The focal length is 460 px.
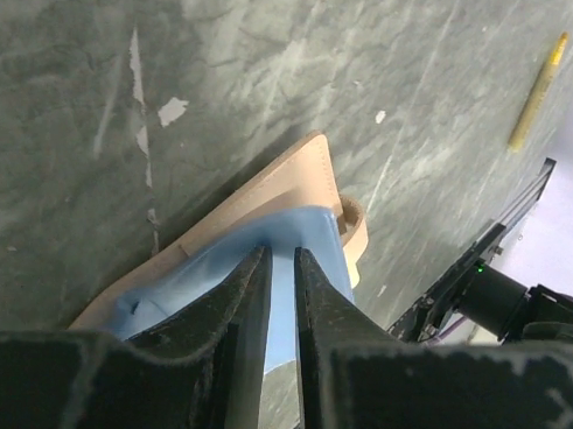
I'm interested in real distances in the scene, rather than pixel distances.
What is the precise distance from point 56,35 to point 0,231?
44mm

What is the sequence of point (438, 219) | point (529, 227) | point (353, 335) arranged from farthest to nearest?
point (529, 227), point (438, 219), point (353, 335)

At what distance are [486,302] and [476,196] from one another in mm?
134

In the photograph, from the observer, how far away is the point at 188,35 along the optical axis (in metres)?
0.112

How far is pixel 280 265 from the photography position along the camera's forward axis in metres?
0.152

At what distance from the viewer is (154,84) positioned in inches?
4.40

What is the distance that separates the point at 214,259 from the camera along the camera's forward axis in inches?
5.61

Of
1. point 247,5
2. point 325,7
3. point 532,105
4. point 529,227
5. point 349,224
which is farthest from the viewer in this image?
point 529,227

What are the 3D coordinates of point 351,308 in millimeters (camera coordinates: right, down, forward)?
(13, 19, 94)

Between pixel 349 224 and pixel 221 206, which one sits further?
pixel 349 224

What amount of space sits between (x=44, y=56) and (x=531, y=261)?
32.16 inches

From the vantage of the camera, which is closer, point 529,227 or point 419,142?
point 419,142

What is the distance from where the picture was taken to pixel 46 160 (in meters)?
0.101

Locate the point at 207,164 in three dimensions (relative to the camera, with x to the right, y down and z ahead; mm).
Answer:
(-24, -15, 138)

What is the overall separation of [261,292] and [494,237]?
0.477m

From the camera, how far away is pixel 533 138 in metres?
0.483

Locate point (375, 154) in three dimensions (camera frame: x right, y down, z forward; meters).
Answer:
(0.043, -0.029, 0.218)

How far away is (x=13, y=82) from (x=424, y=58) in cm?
17.4

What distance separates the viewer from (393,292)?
35.3 centimetres

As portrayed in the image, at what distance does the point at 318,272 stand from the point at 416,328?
0.371 m

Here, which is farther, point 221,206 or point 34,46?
point 221,206

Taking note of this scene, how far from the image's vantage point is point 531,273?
763 millimetres

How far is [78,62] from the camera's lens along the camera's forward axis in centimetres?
9.6
